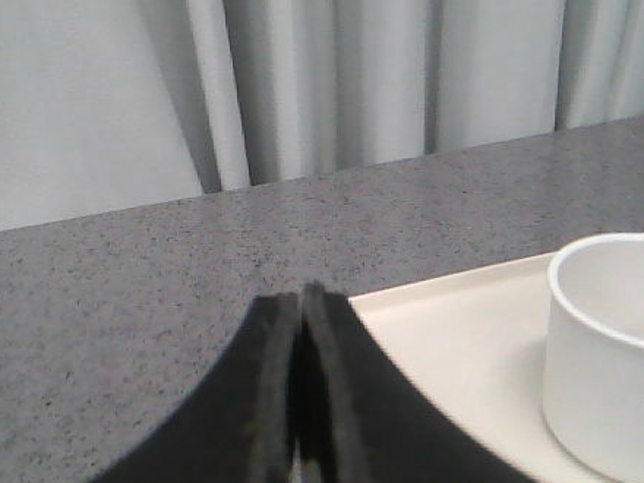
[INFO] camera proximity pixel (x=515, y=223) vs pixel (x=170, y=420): pixel (x=170, y=420)
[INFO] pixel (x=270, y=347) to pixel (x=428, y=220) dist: 480 mm
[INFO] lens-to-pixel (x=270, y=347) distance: 99 mm
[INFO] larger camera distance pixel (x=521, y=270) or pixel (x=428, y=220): pixel (x=428, y=220)
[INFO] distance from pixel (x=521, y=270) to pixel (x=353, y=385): 423 mm
